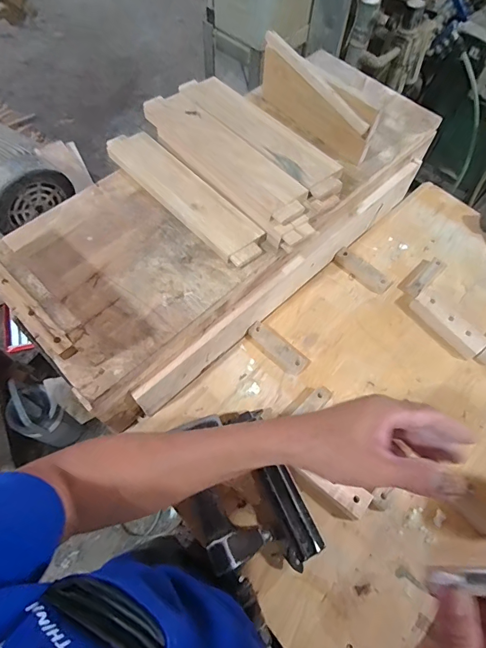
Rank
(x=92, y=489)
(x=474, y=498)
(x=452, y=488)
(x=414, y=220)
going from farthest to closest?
(x=414, y=220) → (x=474, y=498) → (x=92, y=489) → (x=452, y=488)

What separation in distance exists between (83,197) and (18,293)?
0.194 metres

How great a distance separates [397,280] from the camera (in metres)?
0.757

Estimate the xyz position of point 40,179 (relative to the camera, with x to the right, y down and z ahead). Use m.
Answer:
(-0.399, -0.285, 0.767)

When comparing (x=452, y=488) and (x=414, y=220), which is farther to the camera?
(x=414, y=220)

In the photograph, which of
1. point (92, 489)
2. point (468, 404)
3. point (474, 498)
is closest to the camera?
point (92, 489)

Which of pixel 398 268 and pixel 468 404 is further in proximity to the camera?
pixel 398 268

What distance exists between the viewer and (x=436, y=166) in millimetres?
1994

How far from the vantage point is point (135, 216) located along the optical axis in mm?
619

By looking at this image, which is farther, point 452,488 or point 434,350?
point 434,350

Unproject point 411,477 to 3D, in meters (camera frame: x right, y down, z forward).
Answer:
(0.130, 0.119, 0.301)

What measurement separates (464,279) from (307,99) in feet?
1.482

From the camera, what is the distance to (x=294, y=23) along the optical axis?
42.41 inches

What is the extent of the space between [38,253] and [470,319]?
2.472 feet

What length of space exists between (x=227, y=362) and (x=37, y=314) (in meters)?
0.301

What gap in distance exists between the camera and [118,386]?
504 mm

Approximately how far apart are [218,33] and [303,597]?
1.299 m

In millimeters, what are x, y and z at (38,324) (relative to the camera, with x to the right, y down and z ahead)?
(-271, 1, 516)

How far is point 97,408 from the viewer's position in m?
0.502

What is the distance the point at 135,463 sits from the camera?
353 mm

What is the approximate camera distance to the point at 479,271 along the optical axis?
77.9cm

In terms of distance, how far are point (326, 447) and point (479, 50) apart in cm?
179.3

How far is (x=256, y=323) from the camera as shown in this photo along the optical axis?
684 millimetres
